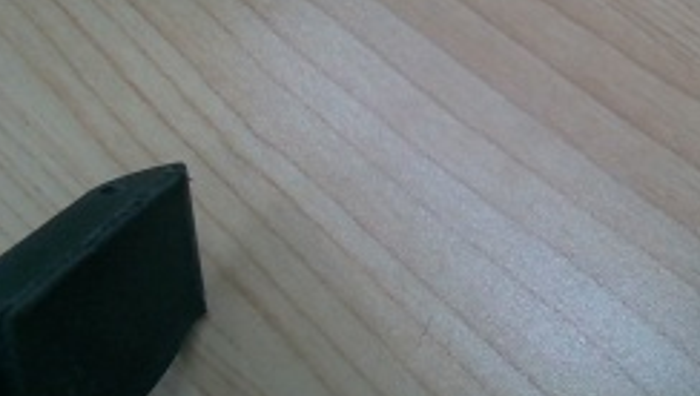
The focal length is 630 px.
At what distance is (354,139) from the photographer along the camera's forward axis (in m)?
0.110

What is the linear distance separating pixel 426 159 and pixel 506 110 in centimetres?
1.7

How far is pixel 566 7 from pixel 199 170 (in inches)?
2.94

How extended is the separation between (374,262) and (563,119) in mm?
41

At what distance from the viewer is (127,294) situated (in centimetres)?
7.5

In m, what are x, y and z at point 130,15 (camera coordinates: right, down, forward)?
(-0.042, -0.036, 0.127)

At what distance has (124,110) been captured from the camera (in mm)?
119

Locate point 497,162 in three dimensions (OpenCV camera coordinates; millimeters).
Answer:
(25, -6, 105)

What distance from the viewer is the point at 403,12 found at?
0.390 ft

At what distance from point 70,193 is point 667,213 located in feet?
0.330

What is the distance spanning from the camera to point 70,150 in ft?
0.386

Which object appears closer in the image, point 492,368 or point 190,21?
point 492,368

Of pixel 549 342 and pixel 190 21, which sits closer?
pixel 549 342

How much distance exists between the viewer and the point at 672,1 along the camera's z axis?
111 millimetres

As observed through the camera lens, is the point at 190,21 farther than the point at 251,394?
Yes

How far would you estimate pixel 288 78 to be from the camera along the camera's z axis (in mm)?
117

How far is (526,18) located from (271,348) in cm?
7.4

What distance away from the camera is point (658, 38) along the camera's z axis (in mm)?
109

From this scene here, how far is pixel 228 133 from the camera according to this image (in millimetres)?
114

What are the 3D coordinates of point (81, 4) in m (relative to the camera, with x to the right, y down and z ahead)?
(-0.052, -0.039, 0.130)
